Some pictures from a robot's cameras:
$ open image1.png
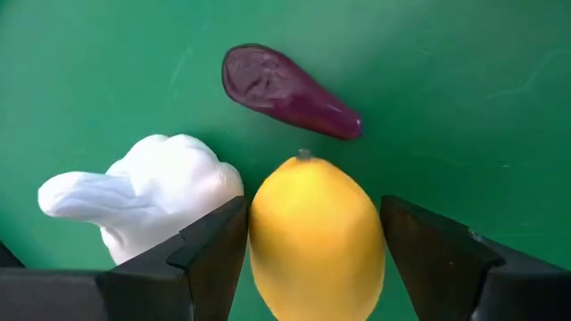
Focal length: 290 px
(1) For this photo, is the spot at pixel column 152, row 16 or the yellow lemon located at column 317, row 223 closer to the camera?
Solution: the yellow lemon located at column 317, row 223
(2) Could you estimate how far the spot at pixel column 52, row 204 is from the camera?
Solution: 83 mm
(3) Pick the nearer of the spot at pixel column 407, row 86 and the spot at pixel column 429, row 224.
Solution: the spot at pixel column 429, row 224
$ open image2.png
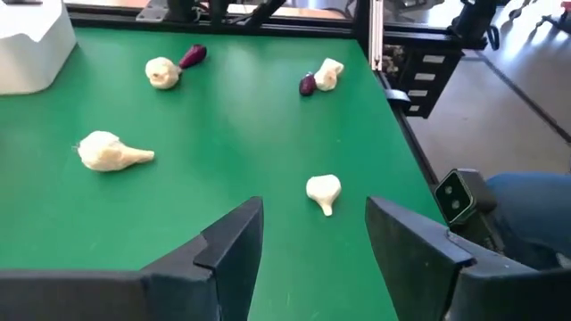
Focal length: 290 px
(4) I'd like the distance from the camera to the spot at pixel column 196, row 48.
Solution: 482 mm
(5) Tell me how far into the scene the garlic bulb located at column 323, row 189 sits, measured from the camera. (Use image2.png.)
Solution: 289 mm
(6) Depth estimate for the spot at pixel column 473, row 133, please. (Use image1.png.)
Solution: 112 mm
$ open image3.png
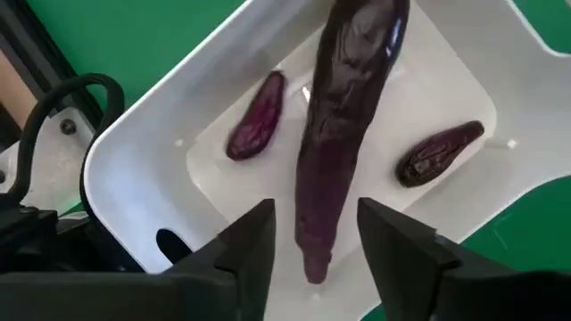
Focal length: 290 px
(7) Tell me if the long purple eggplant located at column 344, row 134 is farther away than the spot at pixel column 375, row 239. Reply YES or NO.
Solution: YES
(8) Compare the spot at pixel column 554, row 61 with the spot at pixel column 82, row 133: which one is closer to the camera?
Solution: the spot at pixel column 554, row 61
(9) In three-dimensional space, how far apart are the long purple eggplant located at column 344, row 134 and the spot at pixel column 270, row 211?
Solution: 73 mm
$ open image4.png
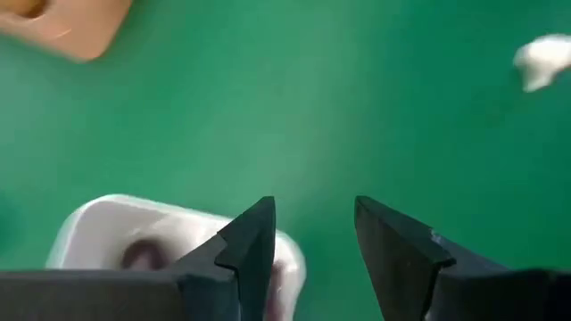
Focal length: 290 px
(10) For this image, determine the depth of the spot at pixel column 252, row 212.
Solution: 89 mm
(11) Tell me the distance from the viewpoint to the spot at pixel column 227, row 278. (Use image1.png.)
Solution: 83 mm
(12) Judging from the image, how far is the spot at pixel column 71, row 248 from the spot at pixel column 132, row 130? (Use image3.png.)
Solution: 55 mm
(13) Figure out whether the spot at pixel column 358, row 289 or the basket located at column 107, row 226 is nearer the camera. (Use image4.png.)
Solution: the basket located at column 107, row 226
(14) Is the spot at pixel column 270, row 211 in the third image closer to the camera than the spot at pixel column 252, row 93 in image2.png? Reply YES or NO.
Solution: YES
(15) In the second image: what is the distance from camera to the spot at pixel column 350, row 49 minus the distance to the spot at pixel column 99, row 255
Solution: 318 mm
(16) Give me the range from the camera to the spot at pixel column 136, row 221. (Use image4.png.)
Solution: 207 mm
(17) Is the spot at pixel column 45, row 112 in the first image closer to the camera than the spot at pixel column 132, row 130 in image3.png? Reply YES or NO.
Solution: NO
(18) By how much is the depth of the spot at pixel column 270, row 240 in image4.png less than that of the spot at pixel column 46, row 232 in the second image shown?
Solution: 173 mm
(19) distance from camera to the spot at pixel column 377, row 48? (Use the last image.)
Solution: 274 mm
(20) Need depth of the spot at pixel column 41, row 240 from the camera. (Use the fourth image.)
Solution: 246 mm
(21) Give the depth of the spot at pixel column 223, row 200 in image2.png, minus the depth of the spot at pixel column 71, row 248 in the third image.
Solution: 184 mm
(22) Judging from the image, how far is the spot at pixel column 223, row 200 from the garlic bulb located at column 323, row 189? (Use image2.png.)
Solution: 105 mm
